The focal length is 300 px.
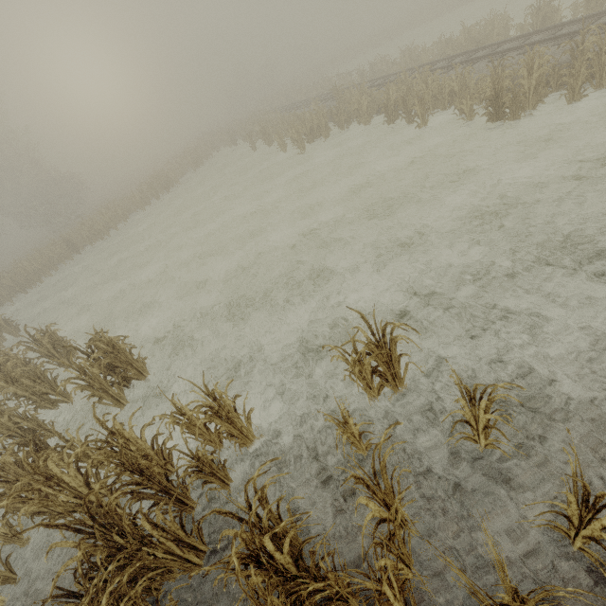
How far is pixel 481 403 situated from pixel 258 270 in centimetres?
809

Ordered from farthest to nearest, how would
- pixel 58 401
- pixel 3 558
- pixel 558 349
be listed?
1. pixel 58 401
2. pixel 3 558
3. pixel 558 349

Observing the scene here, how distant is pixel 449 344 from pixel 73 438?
7100 mm

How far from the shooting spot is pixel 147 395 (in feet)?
24.9

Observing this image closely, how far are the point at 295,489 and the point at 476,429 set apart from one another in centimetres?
260

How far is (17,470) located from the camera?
5609 millimetres

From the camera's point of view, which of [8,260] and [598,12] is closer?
[598,12]

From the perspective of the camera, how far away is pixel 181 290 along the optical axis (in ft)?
37.9

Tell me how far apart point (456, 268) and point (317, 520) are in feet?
17.3

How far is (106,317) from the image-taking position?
1255cm

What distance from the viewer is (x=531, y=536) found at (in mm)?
3074

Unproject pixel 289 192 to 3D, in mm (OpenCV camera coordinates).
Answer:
(-668, -5370, 14750)

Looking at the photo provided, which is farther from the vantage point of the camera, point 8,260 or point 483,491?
point 8,260

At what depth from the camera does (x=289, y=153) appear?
20.6 m

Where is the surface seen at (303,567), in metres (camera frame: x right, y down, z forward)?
(0.00, 2.77, 3.17)

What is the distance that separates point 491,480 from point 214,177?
1054 inches

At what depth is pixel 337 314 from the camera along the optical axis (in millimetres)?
6867

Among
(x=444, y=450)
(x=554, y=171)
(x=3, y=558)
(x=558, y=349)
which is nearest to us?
(x=444, y=450)

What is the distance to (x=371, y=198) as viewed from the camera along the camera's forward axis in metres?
10.6

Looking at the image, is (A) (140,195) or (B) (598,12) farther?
(A) (140,195)

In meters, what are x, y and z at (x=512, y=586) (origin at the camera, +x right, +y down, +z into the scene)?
(1.38, 1.87, 1.99)
